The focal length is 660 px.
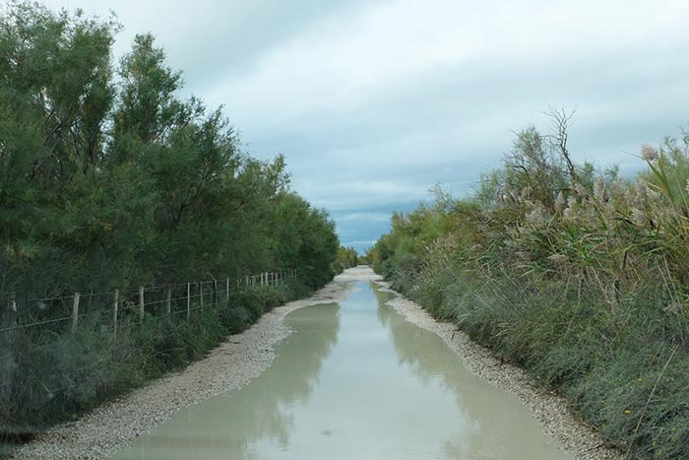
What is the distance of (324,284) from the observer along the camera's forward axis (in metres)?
50.2

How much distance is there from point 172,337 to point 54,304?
4095 mm

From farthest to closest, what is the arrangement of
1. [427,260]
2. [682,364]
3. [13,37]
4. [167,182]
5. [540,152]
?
1. [427,260]
2. [540,152]
3. [167,182]
4. [13,37]
5. [682,364]

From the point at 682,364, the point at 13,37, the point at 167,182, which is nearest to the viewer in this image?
the point at 682,364

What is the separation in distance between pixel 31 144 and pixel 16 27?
8.25 feet

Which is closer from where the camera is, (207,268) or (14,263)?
(14,263)

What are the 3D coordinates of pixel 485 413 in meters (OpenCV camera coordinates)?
(2.05, 2.66, 9.52)

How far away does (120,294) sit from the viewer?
1109 centimetres

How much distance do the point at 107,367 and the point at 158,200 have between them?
11.2 ft

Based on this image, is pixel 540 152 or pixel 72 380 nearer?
pixel 72 380

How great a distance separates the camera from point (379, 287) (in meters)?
54.4

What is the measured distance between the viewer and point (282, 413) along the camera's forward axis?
9.48m

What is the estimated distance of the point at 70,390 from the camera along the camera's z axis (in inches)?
318

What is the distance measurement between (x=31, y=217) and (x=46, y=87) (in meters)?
2.51

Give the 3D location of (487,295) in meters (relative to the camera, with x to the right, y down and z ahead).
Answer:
(3.03, 1.40, 13.89)

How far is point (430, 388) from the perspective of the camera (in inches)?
451

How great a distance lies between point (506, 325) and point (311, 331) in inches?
382

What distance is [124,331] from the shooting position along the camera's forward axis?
422 inches

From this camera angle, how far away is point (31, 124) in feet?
23.4

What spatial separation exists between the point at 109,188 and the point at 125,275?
5.01 ft

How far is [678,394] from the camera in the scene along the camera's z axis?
6.05 metres

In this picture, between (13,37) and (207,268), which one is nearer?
(13,37)

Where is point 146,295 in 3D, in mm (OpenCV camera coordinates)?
(-4041, 1324, 13359)
